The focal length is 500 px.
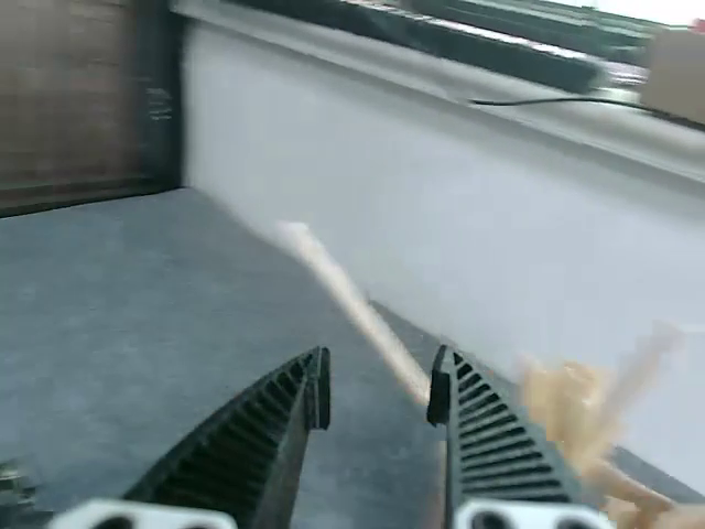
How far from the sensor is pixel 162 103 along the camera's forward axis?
2.111 feet

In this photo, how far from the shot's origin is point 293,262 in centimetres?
60.2

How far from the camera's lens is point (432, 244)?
49.4cm

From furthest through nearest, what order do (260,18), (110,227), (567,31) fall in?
(567,31)
(110,227)
(260,18)

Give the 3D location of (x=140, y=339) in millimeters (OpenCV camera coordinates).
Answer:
(-198, 66, 438)

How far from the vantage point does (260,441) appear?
0.305 ft

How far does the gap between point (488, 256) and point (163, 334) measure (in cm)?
30.5

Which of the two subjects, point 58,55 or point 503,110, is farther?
point 58,55

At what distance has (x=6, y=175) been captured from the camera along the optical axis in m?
0.577

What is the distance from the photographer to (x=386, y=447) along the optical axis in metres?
0.388

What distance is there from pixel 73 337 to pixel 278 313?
0.593 feet

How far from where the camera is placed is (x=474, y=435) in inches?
3.70

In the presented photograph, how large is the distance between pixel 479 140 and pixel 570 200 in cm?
9.1

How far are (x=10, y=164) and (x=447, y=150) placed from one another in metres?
0.500

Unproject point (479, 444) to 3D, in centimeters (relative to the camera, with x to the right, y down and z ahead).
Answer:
(2.1, 3.3, 9.2)

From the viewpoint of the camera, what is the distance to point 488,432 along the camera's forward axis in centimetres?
9.5

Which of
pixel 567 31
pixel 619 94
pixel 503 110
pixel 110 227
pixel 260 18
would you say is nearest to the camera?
pixel 619 94

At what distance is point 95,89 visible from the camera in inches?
23.41

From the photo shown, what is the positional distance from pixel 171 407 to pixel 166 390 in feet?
0.058

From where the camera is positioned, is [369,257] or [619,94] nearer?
[619,94]

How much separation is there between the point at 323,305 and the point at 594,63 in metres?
0.334

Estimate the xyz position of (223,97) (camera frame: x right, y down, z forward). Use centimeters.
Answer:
(-17.7, -20.8, 61.9)

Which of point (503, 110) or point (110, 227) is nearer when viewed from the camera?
point (503, 110)
